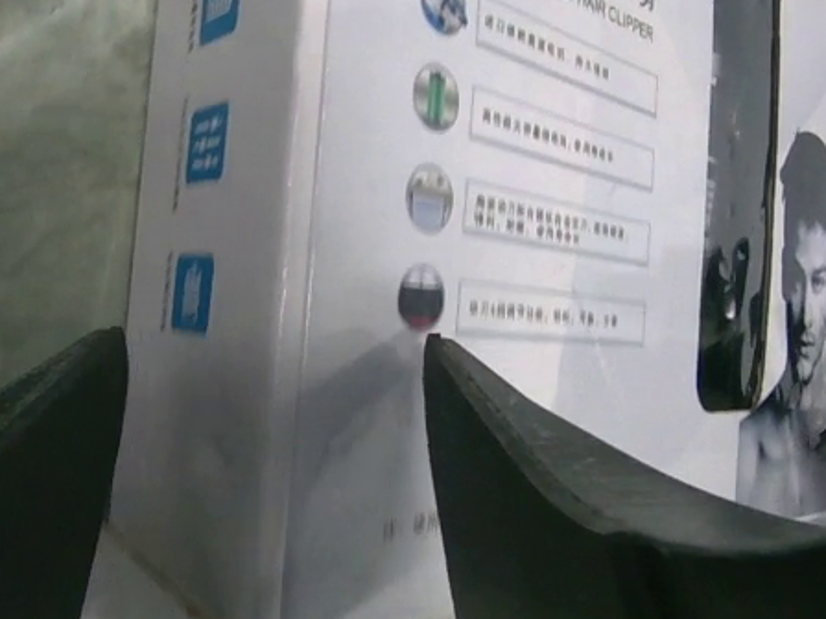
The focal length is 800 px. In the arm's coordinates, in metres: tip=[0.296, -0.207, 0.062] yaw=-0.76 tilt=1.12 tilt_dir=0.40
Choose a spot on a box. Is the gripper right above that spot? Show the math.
Box: at (500, 133)
Going straight down, the gripper lands at: (273, 350)
Gap right in the picture ~ 0.049 m
Gap up in the picture ~ 0.046 m
Picture right, in the arm's axes = (cos(yaw), sin(yaw)) = (cos(-0.76), sin(-0.76)) = (0.725, -0.689)
Picture up, in the arm's axes = (-sin(yaw), cos(yaw)) = (0.689, 0.725)
Move = gap right * picture right + gap up * picture up = 0.049 * (0.725, -0.689) + 0.046 * (0.689, 0.725) = (0.067, 0.000) m
Target = tip + move = (0.296, -0.207) + (0.067, 0.000) = (0.363, -0.207) m
Length of the move = sqrt(0.067**2 + 0.000**2) = 0.067 m
Lined up (within 0.02 m)? 0.067 >= 0.02, so no
